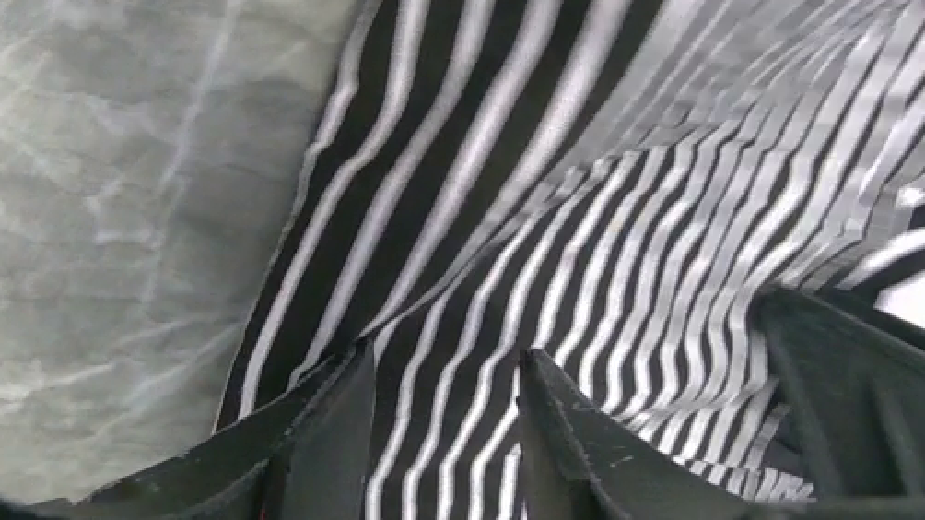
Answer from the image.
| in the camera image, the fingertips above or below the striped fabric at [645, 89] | below |
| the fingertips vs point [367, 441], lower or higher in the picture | higher |
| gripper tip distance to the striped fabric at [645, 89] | 7 cm |
